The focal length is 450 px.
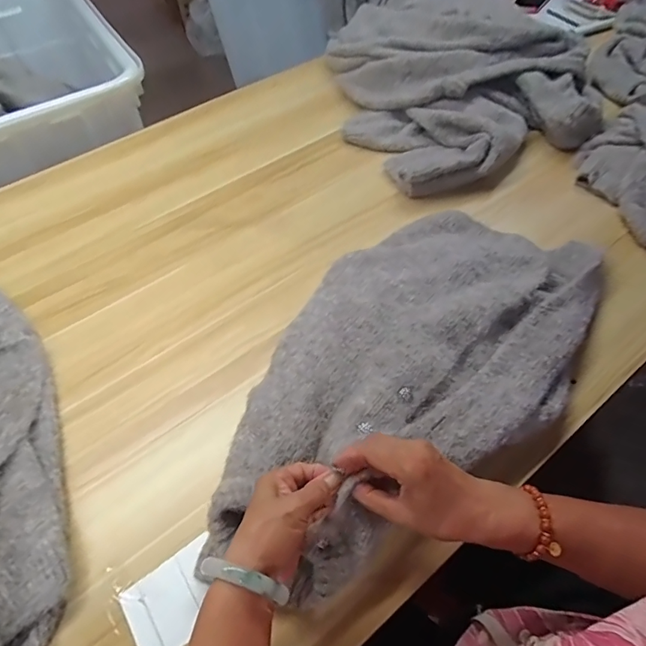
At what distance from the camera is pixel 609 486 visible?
1134mm

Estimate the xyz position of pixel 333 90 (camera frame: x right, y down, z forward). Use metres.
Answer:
(0.023, -0.506, 0.970)

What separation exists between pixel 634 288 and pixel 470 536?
0.466m

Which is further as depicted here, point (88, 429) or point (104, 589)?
point (88, 429)

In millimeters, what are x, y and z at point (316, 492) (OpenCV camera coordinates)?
(-6, 144, 378)

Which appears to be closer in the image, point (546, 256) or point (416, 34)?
point (546, 256)

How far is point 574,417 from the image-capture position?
50.6 centimetres

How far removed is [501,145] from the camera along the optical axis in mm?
751

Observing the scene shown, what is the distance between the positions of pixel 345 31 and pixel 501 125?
1.688 feet

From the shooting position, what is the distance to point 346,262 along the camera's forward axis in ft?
1.935

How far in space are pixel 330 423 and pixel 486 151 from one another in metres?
0.530

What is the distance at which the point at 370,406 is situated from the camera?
0.464 metres

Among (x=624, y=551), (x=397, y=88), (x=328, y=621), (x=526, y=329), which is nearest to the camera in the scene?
(x=624, y=551)

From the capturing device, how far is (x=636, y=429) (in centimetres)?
131.4

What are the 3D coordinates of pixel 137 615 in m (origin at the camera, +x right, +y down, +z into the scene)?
(-0.174, 0.275, 0.419)

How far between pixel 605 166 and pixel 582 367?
38.4cm

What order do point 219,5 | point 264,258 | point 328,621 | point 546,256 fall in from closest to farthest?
point 328,621, point 546,256, point 264,258, point 219,5

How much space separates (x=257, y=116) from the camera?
94.0 centimetres

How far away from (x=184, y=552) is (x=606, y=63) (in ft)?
3.609

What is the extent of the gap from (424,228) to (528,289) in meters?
0.188

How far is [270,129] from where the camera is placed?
0.943 metres

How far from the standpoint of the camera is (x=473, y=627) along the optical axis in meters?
0.444

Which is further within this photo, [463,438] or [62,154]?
[62,154]
